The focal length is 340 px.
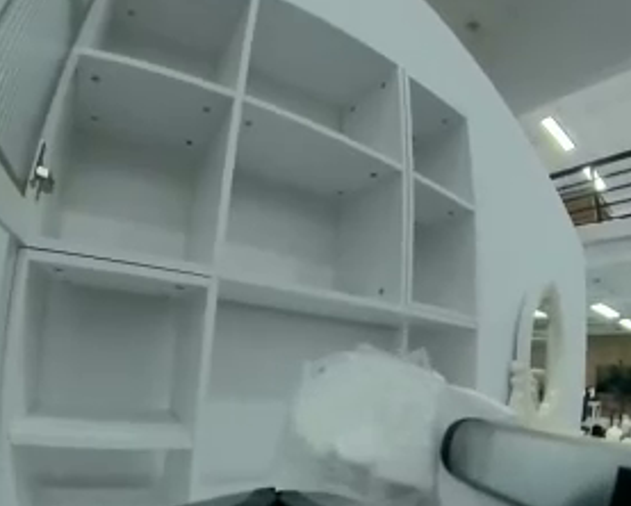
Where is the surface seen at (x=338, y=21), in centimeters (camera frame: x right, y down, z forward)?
(9.8, -85.7, 119.9)

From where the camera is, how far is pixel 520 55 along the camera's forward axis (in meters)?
4.488

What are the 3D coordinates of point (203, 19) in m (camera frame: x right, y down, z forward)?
(-0.251, -0.574, 0.750)

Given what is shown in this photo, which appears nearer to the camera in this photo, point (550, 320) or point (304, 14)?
point (304, 14)

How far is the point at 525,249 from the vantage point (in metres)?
1.560

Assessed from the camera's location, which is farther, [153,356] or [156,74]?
[153,356]

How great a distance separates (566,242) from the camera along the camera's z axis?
1924 mm

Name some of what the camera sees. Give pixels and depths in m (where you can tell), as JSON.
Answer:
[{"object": "glazed door", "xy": [37, 30], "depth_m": 0.271}, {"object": "pack", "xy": [370, 411]}]

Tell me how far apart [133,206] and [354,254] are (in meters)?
0.528

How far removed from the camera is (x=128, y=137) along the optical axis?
27.34 inches

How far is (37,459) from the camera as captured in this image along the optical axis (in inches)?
18.53

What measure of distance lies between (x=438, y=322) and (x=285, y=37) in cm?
78.2

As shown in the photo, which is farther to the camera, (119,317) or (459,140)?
(459,140)

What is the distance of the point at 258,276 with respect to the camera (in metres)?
0.536

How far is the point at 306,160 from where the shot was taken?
786 mm

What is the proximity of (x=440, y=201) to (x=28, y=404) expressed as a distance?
100.0 centimetres

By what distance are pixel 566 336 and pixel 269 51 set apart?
1.927 meters

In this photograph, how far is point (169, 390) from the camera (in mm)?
634
